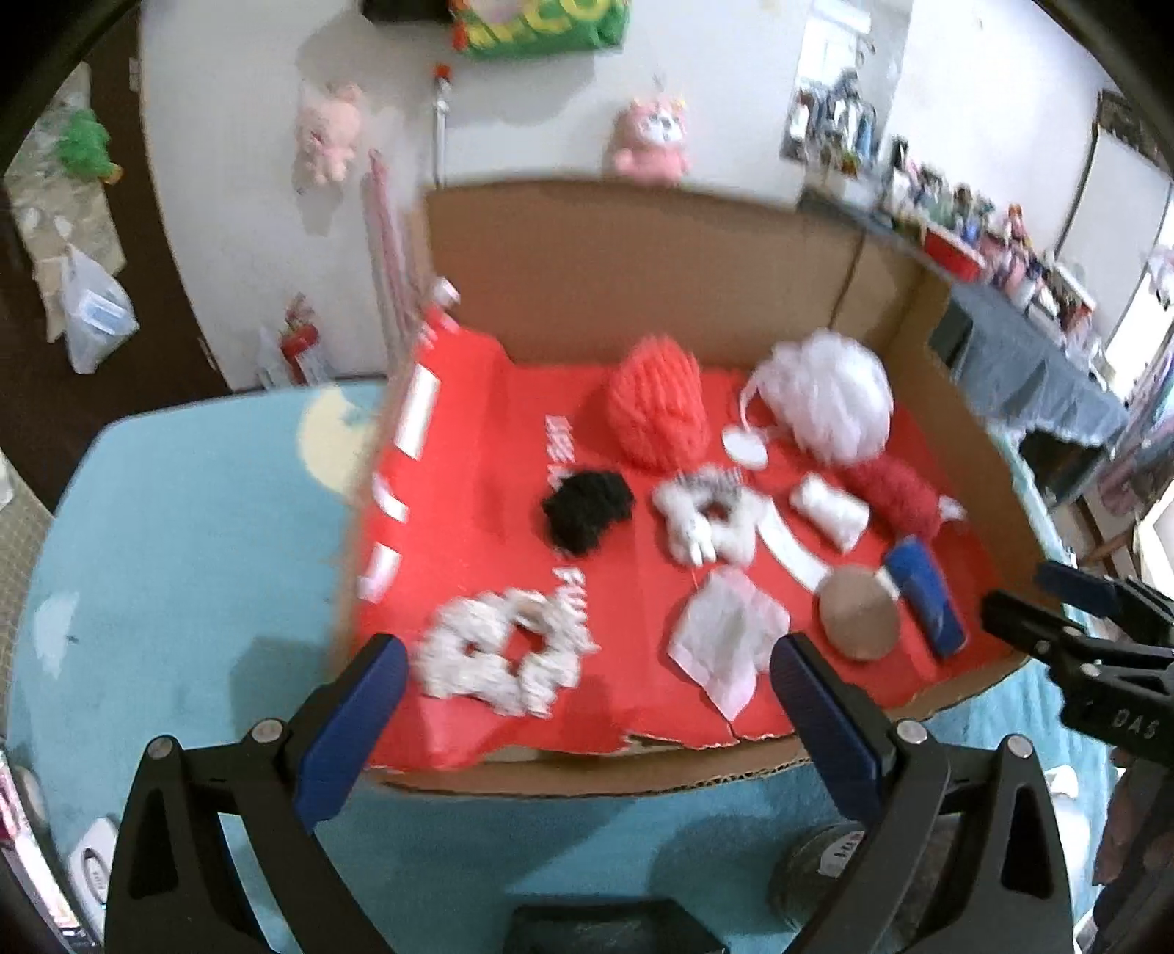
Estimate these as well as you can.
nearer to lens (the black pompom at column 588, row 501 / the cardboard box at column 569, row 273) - The black pompom.
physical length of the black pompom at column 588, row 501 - 45 millimetres.
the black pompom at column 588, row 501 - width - 31 millimetres.
